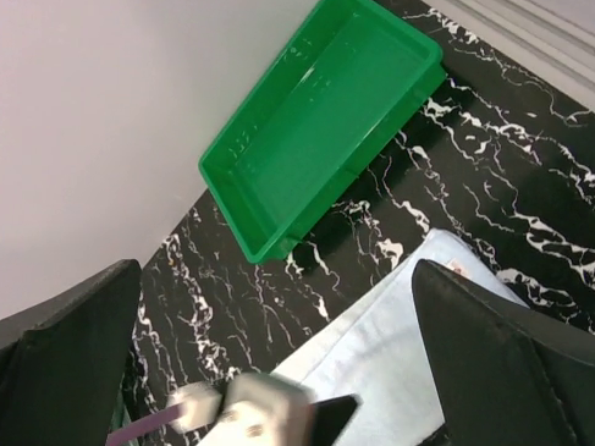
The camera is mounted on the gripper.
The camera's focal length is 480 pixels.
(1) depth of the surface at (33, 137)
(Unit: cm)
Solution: 65.4 cm
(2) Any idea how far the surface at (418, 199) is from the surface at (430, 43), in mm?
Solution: 186 mm
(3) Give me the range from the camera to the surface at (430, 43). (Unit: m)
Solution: 0.562 m
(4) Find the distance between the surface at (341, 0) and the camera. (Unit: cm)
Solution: 71.4 cm
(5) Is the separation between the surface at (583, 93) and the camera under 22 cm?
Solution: no
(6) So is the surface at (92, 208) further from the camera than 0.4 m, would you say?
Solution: yes
